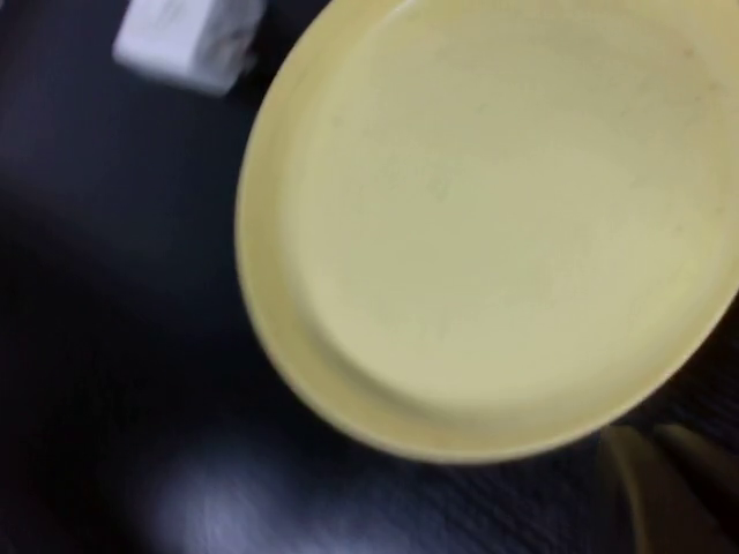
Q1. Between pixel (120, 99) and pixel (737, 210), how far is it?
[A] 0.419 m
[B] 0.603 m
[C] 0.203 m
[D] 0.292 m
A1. D

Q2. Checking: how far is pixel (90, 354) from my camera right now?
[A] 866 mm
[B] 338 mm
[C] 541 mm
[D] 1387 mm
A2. B

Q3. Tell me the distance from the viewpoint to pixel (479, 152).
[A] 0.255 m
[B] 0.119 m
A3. A

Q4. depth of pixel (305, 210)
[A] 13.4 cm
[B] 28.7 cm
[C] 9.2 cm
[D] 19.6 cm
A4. B

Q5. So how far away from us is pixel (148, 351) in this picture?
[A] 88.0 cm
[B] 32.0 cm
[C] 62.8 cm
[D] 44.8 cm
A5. B

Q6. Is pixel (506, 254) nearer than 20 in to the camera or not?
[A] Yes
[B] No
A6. A

